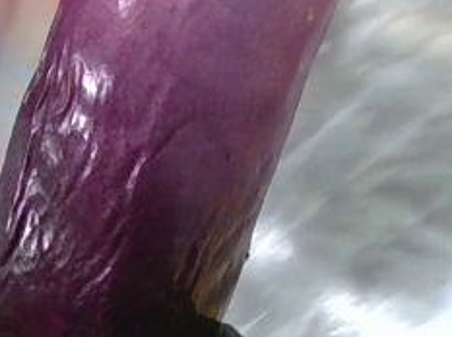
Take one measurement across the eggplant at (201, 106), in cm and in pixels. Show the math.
Real size ≈ 4.1 cm
Opposite edges: (47, 47), (286, 139)
Size in the image = √((286 − 47)² + (139 − 47)²) = 256 px
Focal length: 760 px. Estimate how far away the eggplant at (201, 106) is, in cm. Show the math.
Depth = focal length × real size / size in the image = 760 × 4.1 / 256 = 12.2 cm
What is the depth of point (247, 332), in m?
0.395
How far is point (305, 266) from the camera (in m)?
0.373
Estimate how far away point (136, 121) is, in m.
0.114
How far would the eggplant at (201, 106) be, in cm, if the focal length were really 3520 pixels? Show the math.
Depth = focal length × real size / size in the image = 3520 × 4.1 / 256 = 56.4 cm
